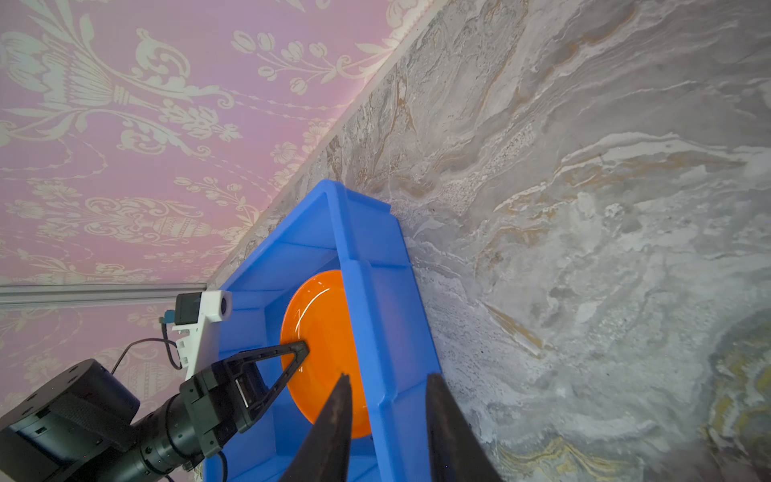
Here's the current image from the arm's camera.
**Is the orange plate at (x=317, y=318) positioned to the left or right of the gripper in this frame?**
Left.

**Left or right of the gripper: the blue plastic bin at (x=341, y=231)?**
Left.

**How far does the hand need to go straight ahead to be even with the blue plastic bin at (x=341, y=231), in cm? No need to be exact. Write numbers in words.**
Thirteen centimetres.

